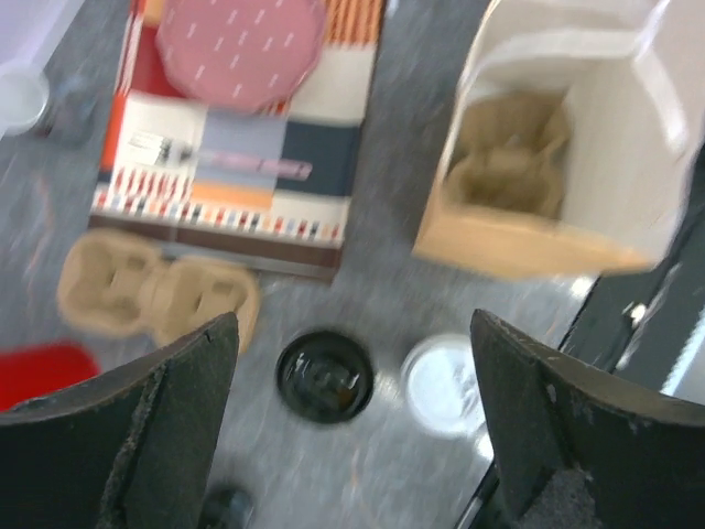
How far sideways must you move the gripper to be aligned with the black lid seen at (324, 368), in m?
Close to 0.027 m left.
